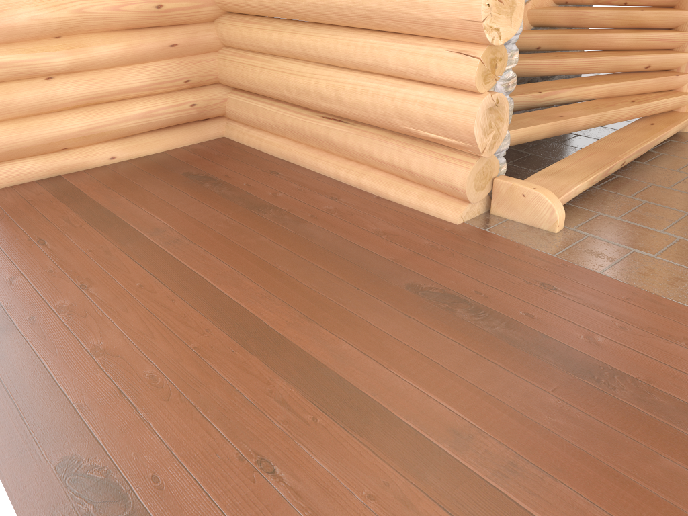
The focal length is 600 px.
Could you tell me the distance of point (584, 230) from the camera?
13.1 feet

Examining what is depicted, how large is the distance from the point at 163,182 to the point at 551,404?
3.67 m

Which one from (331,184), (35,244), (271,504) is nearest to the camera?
(271,504)

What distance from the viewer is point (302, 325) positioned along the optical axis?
121 inches

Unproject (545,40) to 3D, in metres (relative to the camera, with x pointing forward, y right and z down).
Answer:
(5.68, 1.93, -2.07)

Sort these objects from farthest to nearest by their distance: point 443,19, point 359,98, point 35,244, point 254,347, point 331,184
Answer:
1. point 331,184
2. point 359,98
3. point 35,244
4. point 443,19
5. point 254,347

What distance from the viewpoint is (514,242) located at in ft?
12.7

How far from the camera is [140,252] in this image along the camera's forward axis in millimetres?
3866

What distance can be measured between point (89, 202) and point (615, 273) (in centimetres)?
379

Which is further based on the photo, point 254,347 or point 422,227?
point 422,227

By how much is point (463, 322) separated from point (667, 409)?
99 centimetres

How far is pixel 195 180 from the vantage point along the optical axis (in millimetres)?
5025

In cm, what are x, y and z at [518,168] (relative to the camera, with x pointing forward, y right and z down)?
(509, 149, -76)

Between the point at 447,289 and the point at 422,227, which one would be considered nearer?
the point at 447,289

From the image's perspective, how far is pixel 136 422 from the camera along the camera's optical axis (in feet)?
8.14

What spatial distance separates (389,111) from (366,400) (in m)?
2.39

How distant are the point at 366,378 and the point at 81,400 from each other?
4.12 ft

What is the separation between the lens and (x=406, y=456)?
2283 millimetres

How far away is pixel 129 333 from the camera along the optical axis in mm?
3053

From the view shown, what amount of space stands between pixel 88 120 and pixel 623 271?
14.5 ft

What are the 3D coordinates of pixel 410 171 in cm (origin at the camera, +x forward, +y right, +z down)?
(435, 48, -63)

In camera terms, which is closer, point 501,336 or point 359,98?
point 501,336

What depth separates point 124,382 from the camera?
107 inches
